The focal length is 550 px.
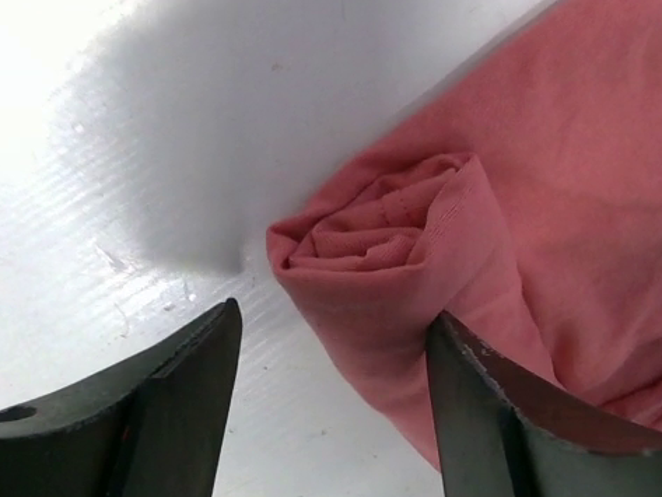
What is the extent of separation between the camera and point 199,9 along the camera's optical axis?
129 millimetres

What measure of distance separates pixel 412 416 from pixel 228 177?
0.091 m

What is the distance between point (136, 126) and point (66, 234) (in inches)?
1.42

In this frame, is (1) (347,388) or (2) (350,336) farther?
(1) (347,388)

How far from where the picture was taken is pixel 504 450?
7.1 cm

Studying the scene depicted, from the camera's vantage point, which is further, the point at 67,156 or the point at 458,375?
the point at 67,156

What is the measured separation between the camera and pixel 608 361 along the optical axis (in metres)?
0.201

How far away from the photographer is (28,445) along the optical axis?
5.5cm

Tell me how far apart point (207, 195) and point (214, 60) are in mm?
36

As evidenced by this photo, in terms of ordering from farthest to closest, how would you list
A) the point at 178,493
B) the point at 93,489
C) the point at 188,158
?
the point at 188,158, the point at 178,493, the point at 93,489

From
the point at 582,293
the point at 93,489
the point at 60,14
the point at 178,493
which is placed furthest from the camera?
the point at 582,293

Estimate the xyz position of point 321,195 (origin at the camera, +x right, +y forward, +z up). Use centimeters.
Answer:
(-0.3, 15.4, 1.5)

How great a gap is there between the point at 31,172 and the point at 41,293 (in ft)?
0.117

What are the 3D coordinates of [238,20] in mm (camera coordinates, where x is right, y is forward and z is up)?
(-22, 131, 54)

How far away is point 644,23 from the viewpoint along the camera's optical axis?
0.146 metres

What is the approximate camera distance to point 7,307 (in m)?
0.155

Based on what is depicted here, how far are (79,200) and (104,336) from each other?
1.73 inches

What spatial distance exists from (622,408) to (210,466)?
0.585ft

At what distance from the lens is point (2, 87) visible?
0.129 m

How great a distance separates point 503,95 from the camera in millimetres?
149

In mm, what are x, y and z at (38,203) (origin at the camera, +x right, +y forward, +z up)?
(-75, 143, 11)

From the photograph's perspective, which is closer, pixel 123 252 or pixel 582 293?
pixel 123 252

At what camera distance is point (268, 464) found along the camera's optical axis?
20.6 centimetres
